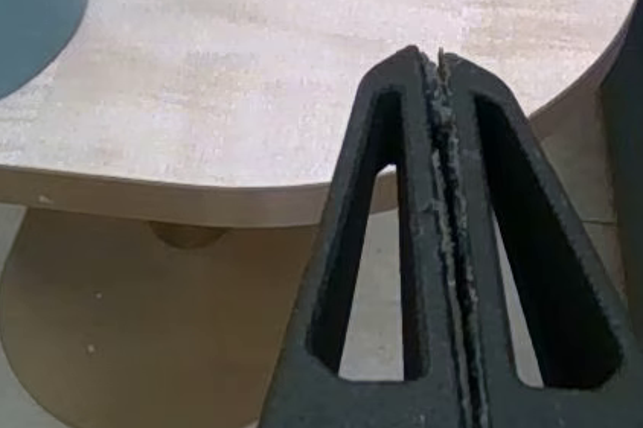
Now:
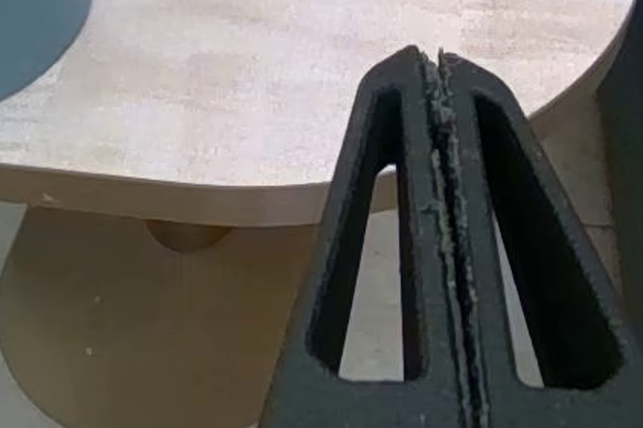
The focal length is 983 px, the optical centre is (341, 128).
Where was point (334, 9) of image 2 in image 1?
[333, 8]
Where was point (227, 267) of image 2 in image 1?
[229, 264]
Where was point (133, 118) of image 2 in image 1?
[129, 118]
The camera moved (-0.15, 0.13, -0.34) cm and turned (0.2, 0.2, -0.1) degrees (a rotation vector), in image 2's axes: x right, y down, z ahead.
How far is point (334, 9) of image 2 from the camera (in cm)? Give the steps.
Same point in image 1: (333, 8)
Lens distortion: small
Without the rotation = (333, 8) rotated by (-0.2, -0.2, 0.1) degrees = (330, 11)
Shift in x = 330 - 334 = -4 px, too small to triangulate
Depth by eye ~ 34.7 cm
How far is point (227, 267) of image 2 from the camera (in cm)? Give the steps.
Same point in image 1: (229, 264)
Lens distortion: small
Without the rotation = (229, 264) rotated by (-0.2, -0.2, 0.1) degrees = (225, 267)
Shift in x = 225 - 227 = -2 px, too small to triangulate
Depth by eye ~ 111.7 cm
